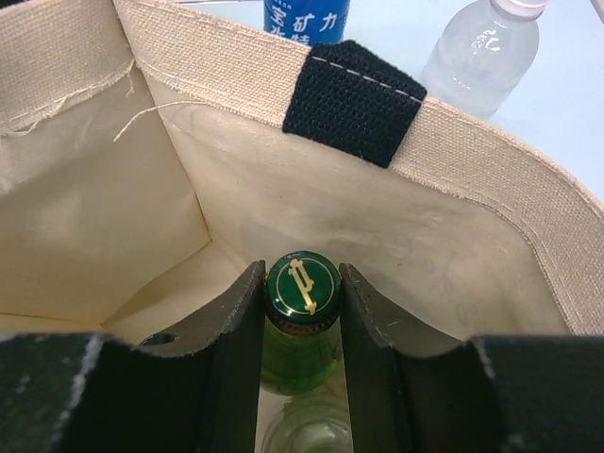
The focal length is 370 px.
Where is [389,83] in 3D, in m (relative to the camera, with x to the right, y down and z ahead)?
(0.021, -0.037, 0.093)

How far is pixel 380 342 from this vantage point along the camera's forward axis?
0.241 feet

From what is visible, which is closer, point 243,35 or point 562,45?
point 243,35

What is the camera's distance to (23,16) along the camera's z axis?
0.104m

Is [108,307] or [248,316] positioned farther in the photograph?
[108,307]

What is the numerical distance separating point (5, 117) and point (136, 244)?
13.0 centimetres

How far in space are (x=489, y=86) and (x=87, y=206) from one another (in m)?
0.257

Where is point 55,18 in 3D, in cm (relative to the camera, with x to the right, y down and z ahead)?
(-7.5, -6.2, 10.9)

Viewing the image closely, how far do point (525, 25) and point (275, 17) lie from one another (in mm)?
161

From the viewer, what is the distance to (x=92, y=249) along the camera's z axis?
20.7 cm

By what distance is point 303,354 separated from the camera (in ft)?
0.451

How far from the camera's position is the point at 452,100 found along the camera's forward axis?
10.69 inches

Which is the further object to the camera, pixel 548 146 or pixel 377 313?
pixel 548 146

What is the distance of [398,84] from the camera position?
92mm

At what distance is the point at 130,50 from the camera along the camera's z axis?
0.125 meters

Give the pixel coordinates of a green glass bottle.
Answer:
(302, 288)

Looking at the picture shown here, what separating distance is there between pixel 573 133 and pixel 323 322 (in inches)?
17.59

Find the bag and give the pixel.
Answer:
(406, 236)

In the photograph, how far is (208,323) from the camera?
3.40 inches
